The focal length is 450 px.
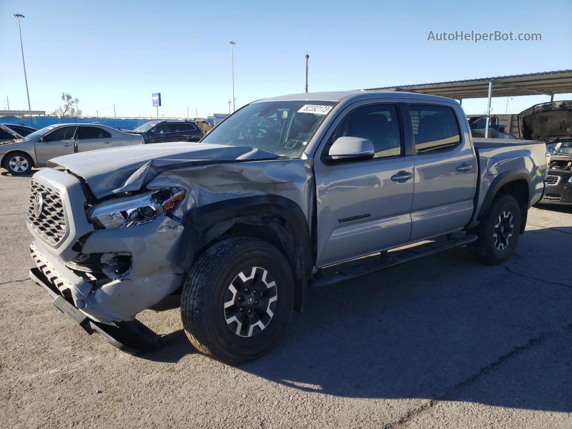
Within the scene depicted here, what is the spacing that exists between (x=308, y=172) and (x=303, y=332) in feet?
4.36

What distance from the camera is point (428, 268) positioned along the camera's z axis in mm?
5414

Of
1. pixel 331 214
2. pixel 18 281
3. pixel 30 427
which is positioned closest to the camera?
pixel 30 427

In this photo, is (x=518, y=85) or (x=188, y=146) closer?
(x=188, y=146)

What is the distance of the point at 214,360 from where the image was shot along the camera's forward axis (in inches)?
127

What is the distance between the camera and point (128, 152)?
338cm

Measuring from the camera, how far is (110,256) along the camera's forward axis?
2719mm

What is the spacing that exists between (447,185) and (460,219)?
0.54 meters

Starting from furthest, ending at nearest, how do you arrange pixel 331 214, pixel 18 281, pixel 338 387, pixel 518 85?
pixel 518 85 → pixel 18 281 → pixel 331 214 → pixel 338 387

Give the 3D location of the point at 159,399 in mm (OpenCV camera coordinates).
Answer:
(-786, 1153, 2770)

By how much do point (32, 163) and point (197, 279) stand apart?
13357mm

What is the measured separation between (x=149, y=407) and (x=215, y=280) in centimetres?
85

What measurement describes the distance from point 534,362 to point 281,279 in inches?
77.3

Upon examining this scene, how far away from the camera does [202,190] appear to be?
2959mm

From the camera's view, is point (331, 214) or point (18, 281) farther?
point (18, 281)

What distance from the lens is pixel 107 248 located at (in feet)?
8.73

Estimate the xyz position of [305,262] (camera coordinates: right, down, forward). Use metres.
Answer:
(0.15, 0.38, 3.49)

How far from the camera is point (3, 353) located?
325cm

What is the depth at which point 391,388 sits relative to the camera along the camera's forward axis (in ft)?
9.66

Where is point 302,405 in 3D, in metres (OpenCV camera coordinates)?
(0.10, 1.18, 2.76)

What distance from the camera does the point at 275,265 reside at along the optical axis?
3229 mm

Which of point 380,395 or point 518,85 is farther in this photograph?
point 518,85

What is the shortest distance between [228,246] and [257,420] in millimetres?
1088
